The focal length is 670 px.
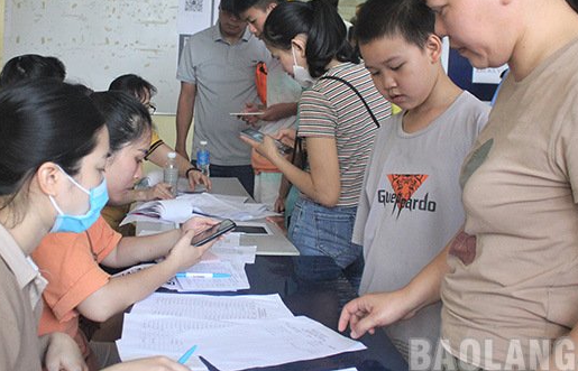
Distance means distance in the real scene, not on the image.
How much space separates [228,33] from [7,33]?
1.58 metres

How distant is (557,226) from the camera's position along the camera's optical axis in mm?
844

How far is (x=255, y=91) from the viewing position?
11.9 ft

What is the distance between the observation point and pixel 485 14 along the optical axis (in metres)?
0.90

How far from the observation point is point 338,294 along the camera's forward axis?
1.50 meters

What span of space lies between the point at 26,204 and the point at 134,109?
29.2 inches

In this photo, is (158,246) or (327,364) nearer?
(327,364)

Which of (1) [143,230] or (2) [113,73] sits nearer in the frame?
(1) [143,230]

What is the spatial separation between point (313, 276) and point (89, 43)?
10.1 feet

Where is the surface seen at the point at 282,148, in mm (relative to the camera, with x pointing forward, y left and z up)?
(2601, 27, 145)

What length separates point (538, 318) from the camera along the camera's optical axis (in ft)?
2.90

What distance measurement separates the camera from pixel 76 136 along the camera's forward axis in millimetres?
1064

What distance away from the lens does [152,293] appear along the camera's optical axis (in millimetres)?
1453

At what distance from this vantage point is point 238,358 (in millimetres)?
1104

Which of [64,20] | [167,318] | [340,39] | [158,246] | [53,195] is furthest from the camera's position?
[64,20]

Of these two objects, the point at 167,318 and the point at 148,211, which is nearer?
the point at 167,318

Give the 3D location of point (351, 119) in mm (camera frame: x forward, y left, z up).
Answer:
(1928, -181, 191)

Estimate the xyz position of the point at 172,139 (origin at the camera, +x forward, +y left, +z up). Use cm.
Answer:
(443, 78, 31)

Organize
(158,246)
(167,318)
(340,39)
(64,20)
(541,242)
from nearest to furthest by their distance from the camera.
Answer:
1. (541,242)
2. (167,318)
3. (158,246)
4. (340,39)
5. (64,20)

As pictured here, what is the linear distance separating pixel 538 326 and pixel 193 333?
60 centimetres

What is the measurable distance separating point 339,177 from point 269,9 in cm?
125

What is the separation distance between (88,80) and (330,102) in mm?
2753

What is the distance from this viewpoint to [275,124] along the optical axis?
2.91 m
